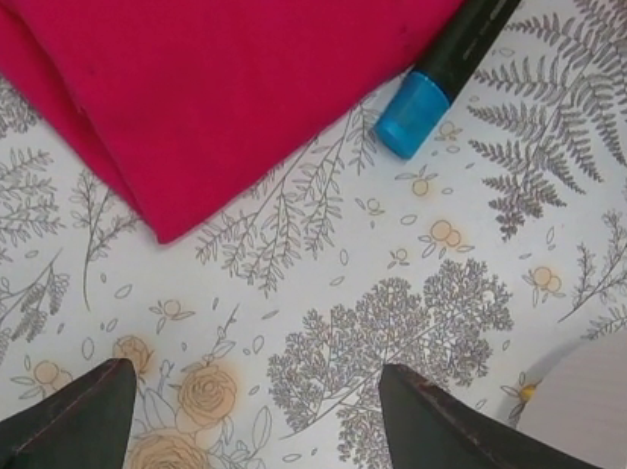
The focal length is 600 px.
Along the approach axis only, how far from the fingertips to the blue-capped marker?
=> 195 mm
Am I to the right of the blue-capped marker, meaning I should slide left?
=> no
